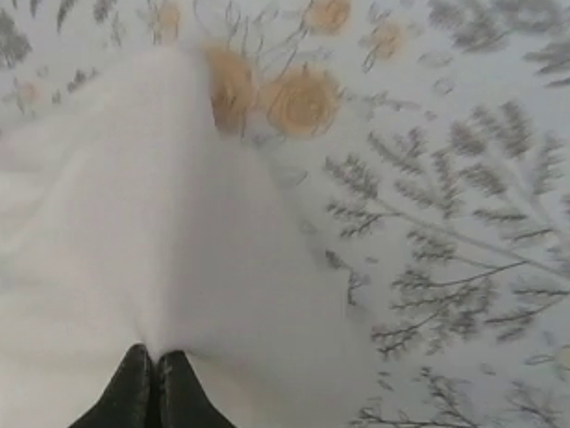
what is distance of the point at (533,412) to the camera
No need to be exact. Tell me briefly. -> The point at (533,412) is at a depth of 28 cm.
The point at (100,406) and the point at (561,13): which of them is farther from the lens? Answer in a sentence. -> Of the two, the point at (100,406) and the point at (561,13), the farther is the point at (561,13).
Estimate the camera's range to the point at (143,82). No need to be exact. Answer in a sentence. -> The point at (143,82) appears at a camera distance of 32 cm.
Okay, the point at (421,417) versus the point at (130,4): which one's closer to the camera? Answer in a sentence. -> Weighing the point at (421,417) against the point at (130,4) for camera distance, the nearer is the point at (421,417).
Give me the depth of the point at (563,117). No need to be exact. Answer in a sentence. -> From where the picture was taken, the point at (563,117) is about 29 cm away.
